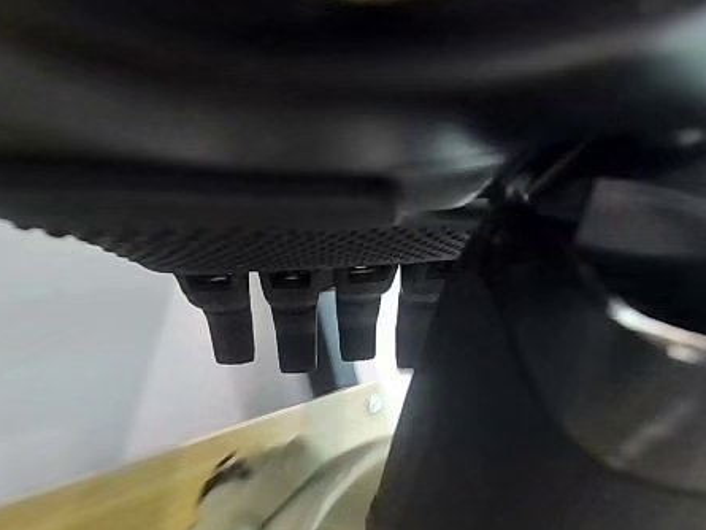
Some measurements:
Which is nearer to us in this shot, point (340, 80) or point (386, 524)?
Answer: point (340, 80)
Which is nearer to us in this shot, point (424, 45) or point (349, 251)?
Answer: point (424, 45)
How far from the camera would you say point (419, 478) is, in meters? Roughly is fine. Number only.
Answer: 0.07
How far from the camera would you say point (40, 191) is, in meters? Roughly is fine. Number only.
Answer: 0.06
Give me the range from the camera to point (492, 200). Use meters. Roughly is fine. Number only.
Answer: 0.07
